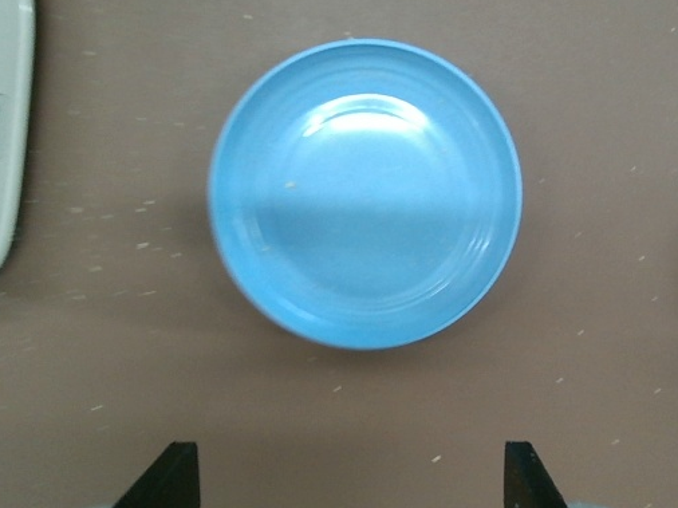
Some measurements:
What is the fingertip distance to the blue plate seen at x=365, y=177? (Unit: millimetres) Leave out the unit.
216
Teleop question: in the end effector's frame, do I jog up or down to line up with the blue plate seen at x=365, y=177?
up
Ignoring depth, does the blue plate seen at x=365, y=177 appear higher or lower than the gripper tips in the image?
higher
